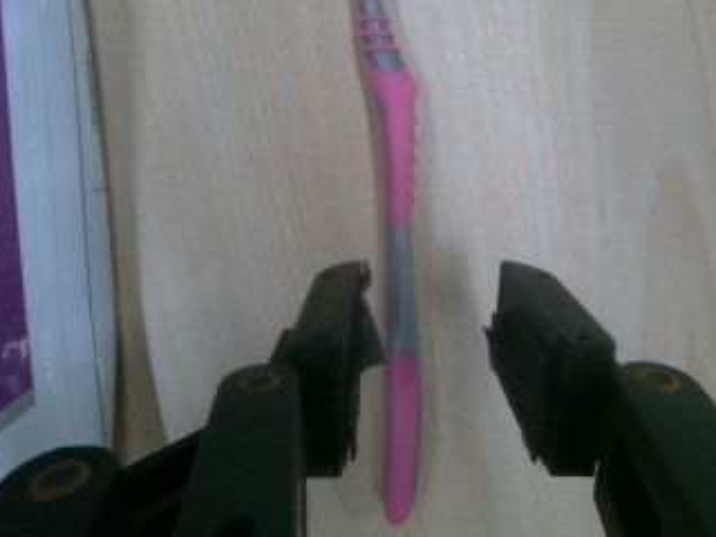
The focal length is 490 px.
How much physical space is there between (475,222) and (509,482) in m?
0.076

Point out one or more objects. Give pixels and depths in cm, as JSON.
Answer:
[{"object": "pink toothbrush", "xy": [399, 224], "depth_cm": 12.5}]

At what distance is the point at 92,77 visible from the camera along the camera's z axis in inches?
4.78

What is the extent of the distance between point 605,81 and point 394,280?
0.074 m

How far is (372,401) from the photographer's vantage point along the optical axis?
0.136 metres

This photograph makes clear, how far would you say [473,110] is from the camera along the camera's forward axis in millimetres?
123

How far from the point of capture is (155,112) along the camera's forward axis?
0.126 m

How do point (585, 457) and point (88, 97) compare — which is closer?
point (585, 457)

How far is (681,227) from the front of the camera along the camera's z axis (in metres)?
0.126

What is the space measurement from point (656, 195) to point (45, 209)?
149 millimetres

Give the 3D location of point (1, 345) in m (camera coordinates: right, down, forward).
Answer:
(-0.075, 0.016, 0.107)

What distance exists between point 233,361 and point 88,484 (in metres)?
0.081

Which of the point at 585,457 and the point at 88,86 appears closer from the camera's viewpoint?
the point at 585,457

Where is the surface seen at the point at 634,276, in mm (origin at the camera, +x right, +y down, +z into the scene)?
(76, 2, 128)

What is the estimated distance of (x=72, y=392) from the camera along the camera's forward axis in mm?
117

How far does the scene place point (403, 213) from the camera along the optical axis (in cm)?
12.5

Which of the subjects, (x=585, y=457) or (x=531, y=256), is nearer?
(x=585, y=457)

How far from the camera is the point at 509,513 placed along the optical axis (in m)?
0.140
